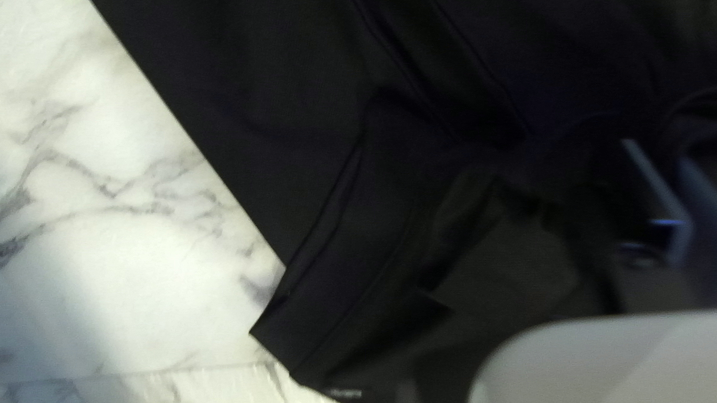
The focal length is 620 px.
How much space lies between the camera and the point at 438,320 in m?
0.28

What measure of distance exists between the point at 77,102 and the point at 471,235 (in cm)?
21.0

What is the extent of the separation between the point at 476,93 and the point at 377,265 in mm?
93

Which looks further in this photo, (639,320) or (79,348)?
(79,348)

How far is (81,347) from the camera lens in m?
0.41

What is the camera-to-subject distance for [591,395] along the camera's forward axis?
0.07m

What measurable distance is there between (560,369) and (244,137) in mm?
230

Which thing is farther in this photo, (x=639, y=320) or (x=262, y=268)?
(x=262, y=268)

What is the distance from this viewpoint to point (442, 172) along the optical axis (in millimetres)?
245

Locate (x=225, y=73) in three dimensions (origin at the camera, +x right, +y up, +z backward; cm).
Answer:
(-5.8, 5.6, -27.3)

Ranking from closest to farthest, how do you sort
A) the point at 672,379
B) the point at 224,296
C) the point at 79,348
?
the point at 672,379 < the point at 224,296 < the point at 79,348

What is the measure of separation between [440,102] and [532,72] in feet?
0.12

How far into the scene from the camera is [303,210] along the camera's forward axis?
287 millimetres

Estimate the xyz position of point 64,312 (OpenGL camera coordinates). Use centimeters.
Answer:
(-18.5, -7.0, -40.1)

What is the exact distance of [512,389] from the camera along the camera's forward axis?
7.0 centimetres

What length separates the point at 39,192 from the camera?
1.179 ft

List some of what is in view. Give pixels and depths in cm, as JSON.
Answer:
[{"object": "bunched t-shirt", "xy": [478, 0], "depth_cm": 21.7}]

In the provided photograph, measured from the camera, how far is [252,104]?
10.80 inches
